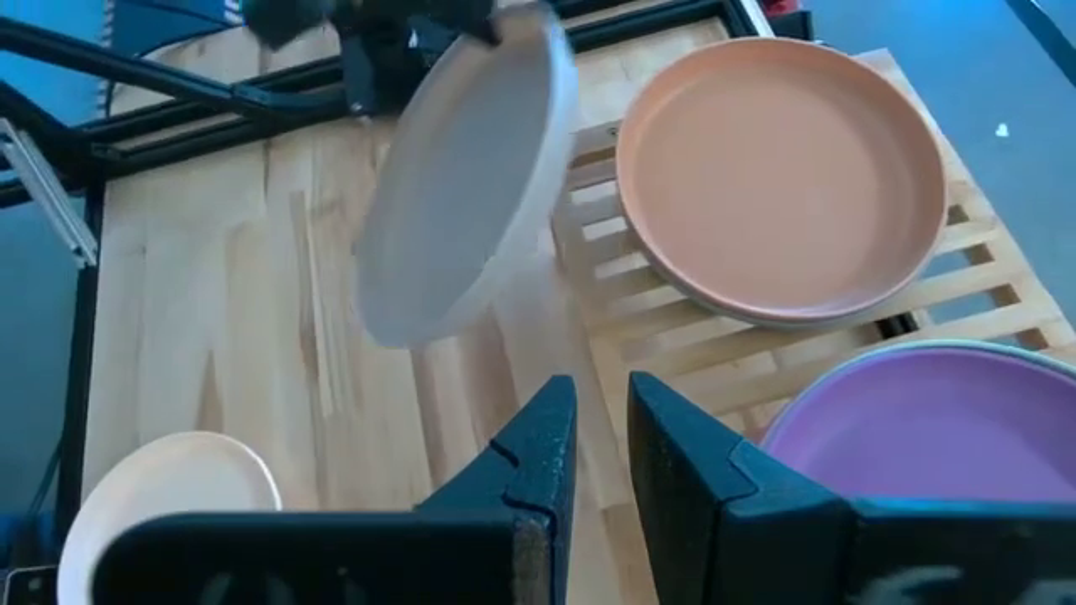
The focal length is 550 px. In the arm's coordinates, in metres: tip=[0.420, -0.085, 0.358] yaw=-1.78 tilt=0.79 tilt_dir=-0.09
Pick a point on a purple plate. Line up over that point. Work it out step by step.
Purple plate: pixel (925, 439)
Where the gripper would land: (609, 510)
Offset right in the image: about 0.147 m
Offset up in the image: about 0.018 m
Image right, in the arm's axes = (cos(yaw), sin(yaw)) = (cos(-1.78), sin(-1.78)) = (-0.208, -0.978)
Image up, in the arm's axes = (-sin(yaw), cos(yaw)) = (0.978, -0.208)
Move = offset right * image right + offset up * image up = 0.147 * (-0.208, -0.978) + 0.018 * (0.978, -0.208) = (-0.013, -0.148) m
New position = tip + move = (0.420, -0.085) + (-0.013, -0.148) = (0.407, -0.233) m
Distance to move = sqrt((-0.013)^2 + (-0.148)^2) = 0.149 m
Lined up before the move (within 0.02 m)? 0.149 >= 0.02, so no
